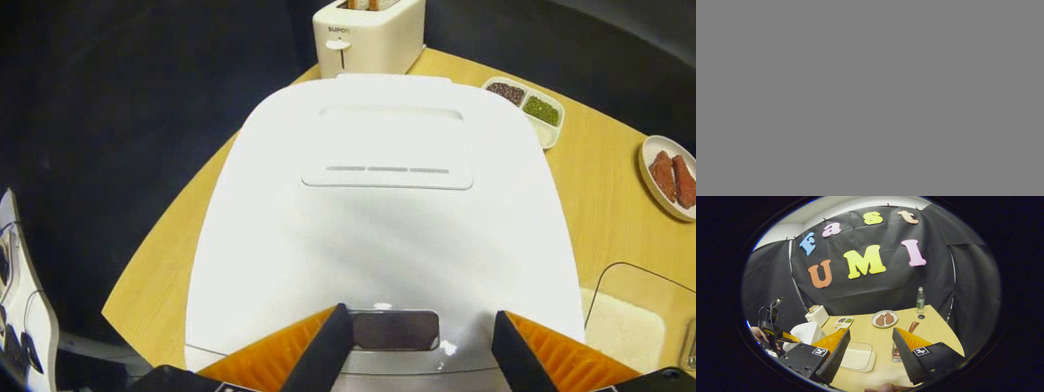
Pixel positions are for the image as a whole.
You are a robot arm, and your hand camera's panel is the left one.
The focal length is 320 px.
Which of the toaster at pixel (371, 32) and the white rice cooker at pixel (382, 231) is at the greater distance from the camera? the toaster
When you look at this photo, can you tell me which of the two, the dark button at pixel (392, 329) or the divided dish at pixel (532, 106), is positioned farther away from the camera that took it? the divided dish
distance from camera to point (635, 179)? 12.9 inches
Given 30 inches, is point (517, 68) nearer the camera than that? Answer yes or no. yes
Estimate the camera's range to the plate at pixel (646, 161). 13.0 inches
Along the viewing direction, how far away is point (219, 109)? 27.6 inches
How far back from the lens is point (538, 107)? 17.1 inches
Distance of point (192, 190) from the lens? 15.6 inches
